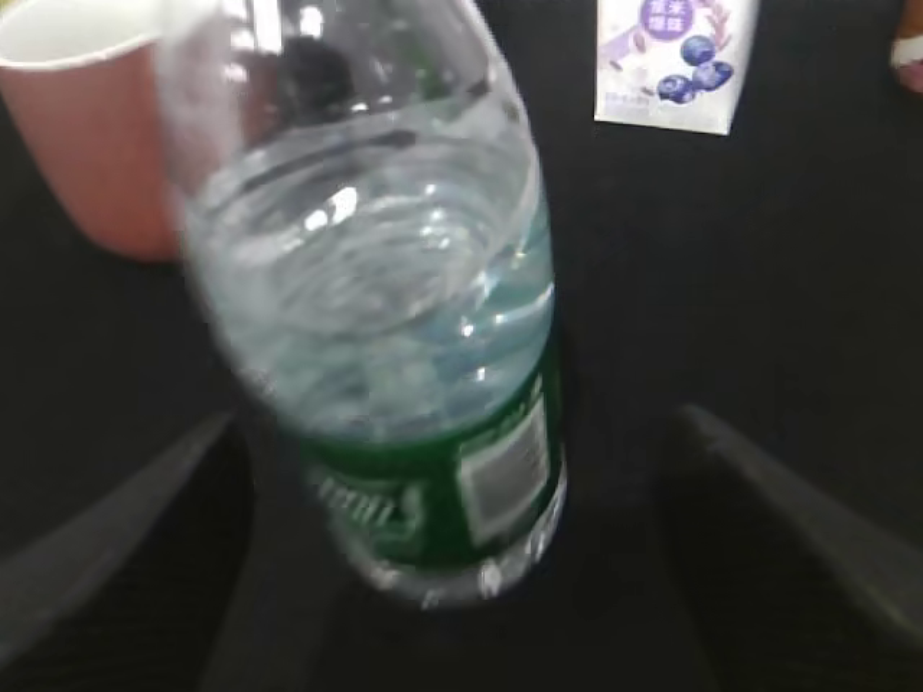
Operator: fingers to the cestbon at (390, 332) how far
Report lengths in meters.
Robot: approx 0.03m
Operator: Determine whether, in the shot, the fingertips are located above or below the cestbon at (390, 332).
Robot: below
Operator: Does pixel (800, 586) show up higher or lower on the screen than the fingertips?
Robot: lower
